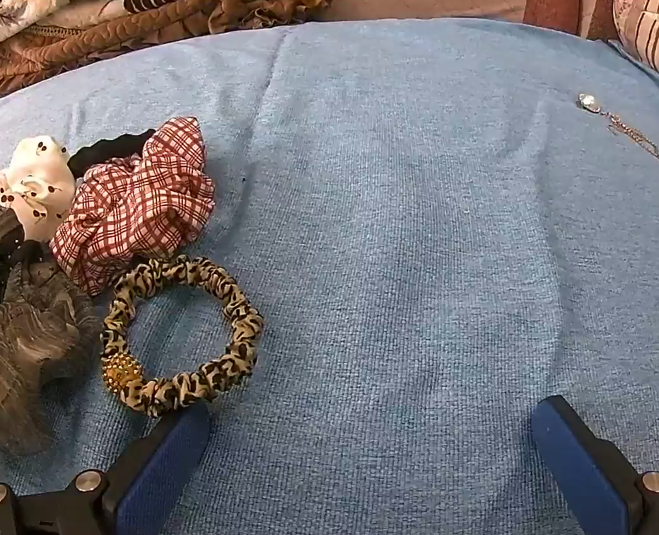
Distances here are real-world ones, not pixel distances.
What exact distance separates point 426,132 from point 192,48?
0.933 ft

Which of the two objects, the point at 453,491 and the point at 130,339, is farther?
the point at 130,339

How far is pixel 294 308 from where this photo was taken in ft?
0.439

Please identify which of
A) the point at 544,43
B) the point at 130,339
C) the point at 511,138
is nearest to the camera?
the point at 130,339

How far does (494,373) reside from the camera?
0.112m

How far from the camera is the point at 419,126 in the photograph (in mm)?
208

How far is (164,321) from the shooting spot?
0.131 metres

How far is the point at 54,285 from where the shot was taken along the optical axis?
12.3 centimetres

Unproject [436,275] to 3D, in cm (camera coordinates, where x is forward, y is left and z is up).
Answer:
(13.9, -3.9, -0.3)

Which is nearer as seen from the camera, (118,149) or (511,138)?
(118,149)

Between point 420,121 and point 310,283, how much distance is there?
131mm

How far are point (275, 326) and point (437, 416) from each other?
0.061m

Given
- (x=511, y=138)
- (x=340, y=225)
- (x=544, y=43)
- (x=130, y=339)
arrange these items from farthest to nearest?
1. (x=544, y=43)
2. (x=511, y=138)
3. (x=340, y=225)
4. (x=130, y=339)

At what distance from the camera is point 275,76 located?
26.4 centimetres

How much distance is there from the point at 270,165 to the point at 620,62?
0.451m

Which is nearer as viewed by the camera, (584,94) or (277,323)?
(277,323)

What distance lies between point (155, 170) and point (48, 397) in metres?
0.100

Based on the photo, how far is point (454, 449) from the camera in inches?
3.87

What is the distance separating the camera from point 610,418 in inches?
3.78

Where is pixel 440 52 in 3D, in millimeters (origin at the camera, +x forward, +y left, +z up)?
(294, -92, 191)

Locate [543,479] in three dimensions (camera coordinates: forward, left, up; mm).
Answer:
(88, -61, -62)

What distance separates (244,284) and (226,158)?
3.44 inches

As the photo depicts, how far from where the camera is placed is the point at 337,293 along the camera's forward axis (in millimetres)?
137
